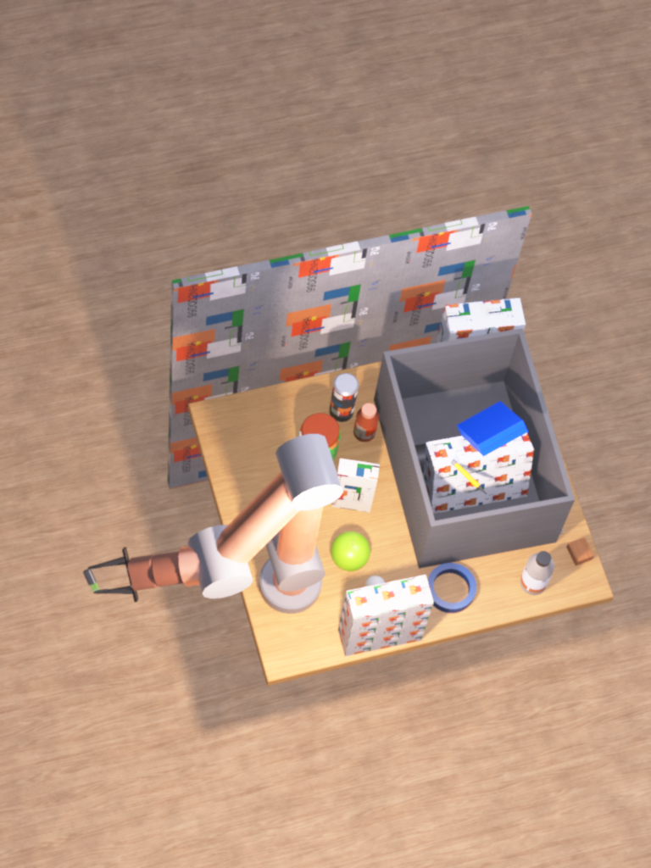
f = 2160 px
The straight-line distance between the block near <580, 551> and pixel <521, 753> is 72 cm.
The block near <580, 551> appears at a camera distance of 451 cm.
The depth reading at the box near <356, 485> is 443 cm.
